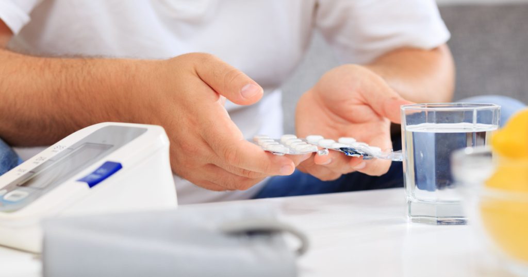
Input: How far from the camera would you say the blister pack located at x=323, y=146 is? Use a full sentence.
Output: From the viewpoint of this photo, the blister pack located at x=323, y=146 is 691 mm away.
Input: closest to cam between the point at x=443, y=196 and the point at x=317, y=96? Use a full sentence.
Output: Of the point at x=443, y=196 and the point at x=317, y=96, the shallower in depth is the point at x=443, y=196.
Input: the point at x=29, y=97 or the point at x=90, y=188 nearer to camera
Use a full sentence.
Output: Depth-wise, of the point at x=29, y=97 and the point at x=90, y=188, the nearer is the point at x=90, y=188.
Input: need distance the glass of water located at x=436, y=154 to the digital screen located at x=64, y=166
Use a full sentence.
Output: The estimated distance from the digital screen located at x=64, y=166 to the glass of water located at x=436, y=154 is 275 mm.
Input: Find the distance between the digital screen located at x=64, y=166 and the camera. Use a full sentence.
Output: From the look of it, the digital screen located at x=64, y=166 is 612 mm from the camera.
